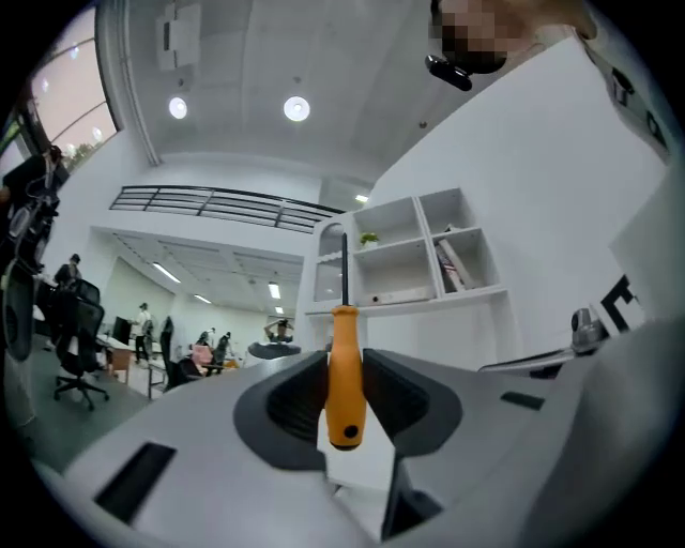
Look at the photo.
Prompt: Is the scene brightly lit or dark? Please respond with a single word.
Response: Bright

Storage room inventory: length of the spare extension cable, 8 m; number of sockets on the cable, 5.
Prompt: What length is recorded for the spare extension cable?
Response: The recorded length of the spare extension cable is 8 m.

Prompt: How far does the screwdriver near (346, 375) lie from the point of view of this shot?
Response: 10 centimeters.

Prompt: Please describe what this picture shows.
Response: The picture shows a wide-angle view from a gripper holding a screwdriver upright in a white-walled, high-ceilinged office, with shelves, desks, chairs and several people in the background.

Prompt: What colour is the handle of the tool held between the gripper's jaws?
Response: The handle is orange.

